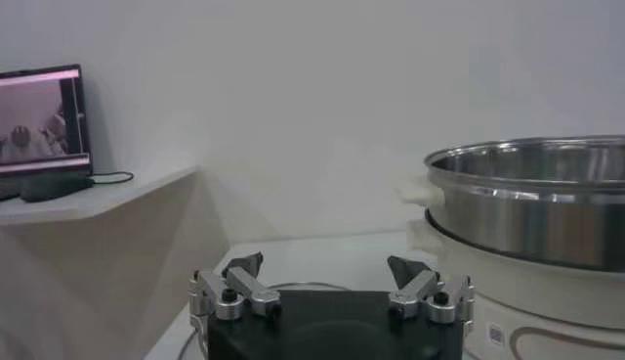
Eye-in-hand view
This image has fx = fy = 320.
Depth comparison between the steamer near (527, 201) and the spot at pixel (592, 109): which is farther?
The spot at pixel (592, 109)
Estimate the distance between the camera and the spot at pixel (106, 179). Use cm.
65.3 cm
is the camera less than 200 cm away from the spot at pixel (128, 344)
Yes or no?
Yes
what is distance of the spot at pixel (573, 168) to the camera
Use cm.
44.1 cm
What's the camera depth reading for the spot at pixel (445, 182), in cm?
35.9 cm
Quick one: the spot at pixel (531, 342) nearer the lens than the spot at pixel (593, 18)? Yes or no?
Yes
